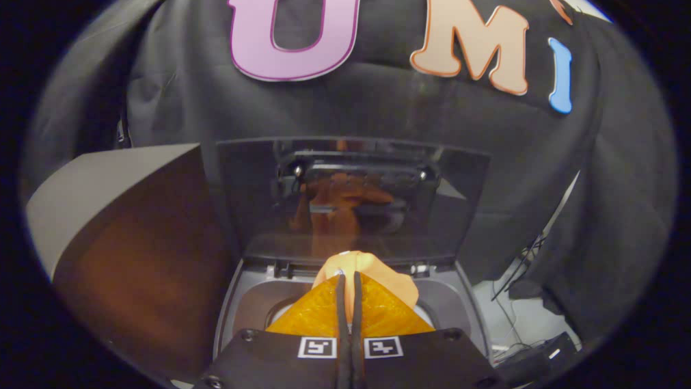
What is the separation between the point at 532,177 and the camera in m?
0.49

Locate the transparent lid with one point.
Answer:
[352, 200]

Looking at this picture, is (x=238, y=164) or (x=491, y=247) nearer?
(x=238, y=164)

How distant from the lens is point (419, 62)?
12.24 inches

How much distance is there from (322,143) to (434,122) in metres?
0.29

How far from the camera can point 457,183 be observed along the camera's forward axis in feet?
0.88

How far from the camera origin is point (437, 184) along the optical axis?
267mm

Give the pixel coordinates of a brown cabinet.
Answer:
(139, 254)

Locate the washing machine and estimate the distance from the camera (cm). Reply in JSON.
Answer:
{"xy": [460, 316], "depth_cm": 26.7}

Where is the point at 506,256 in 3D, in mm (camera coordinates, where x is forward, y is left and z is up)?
(719, -657, -300)

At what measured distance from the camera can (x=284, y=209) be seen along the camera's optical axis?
28.3 cm

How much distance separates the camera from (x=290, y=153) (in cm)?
24.3

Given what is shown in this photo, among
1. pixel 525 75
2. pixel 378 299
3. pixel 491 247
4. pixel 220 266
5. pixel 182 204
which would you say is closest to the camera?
pixel 378 299

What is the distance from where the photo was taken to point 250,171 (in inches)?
9.94

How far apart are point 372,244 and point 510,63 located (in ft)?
1.72

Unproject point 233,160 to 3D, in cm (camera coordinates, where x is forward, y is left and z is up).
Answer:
(24.4, 13.6, 4.6)

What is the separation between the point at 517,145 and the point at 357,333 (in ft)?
1.98

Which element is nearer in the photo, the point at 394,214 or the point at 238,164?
the point at 238,164

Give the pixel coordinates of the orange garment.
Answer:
(370, 273)

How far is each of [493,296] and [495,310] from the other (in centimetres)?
9.0

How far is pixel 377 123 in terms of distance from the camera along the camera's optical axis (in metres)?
0.42
